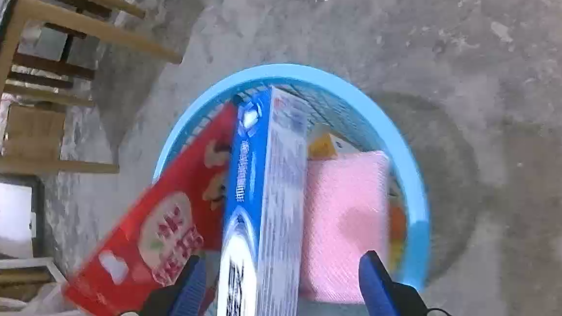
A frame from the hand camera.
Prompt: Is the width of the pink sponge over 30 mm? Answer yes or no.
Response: yes

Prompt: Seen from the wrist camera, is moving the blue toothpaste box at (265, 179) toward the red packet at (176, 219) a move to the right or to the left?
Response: left

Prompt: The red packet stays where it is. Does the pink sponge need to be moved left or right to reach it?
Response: left

